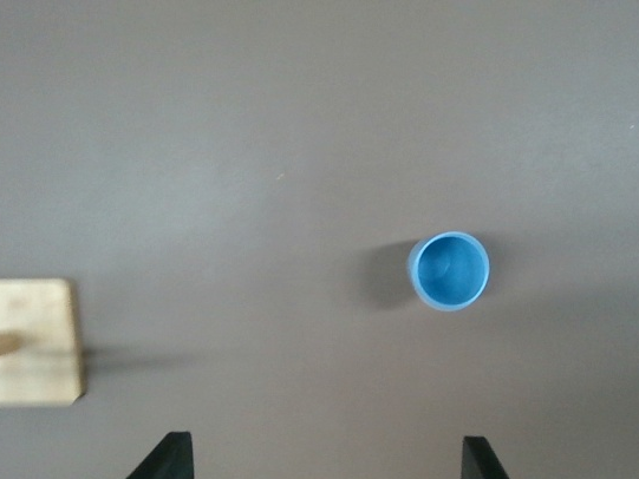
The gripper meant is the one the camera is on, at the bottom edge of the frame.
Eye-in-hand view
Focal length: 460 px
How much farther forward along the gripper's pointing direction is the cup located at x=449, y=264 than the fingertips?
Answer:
41.2 cm
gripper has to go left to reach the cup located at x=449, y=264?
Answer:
No
